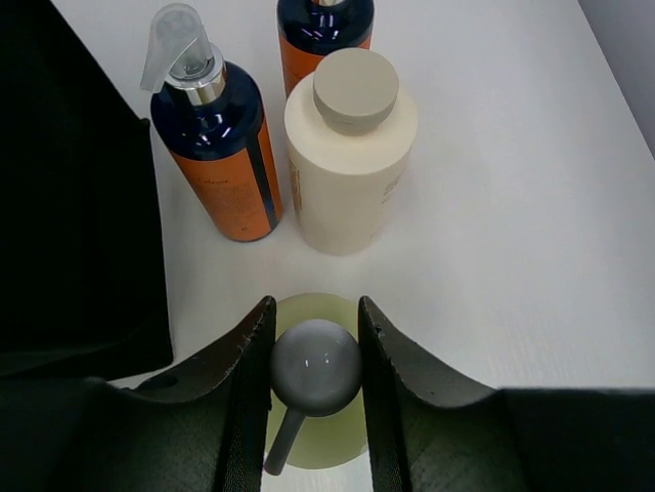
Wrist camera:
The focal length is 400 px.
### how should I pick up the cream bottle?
grip the body, not the cap

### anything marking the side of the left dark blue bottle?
orange label with a dark vertical stripe

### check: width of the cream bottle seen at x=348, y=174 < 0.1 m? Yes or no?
Yes

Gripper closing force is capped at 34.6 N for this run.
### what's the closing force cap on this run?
The cap is 34.6 N.

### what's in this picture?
A gripper's two dark fingers are around a shiny grey rounded object over a yellow-green round item, with a cream bottle and two blue and orange bottles on a white surface.

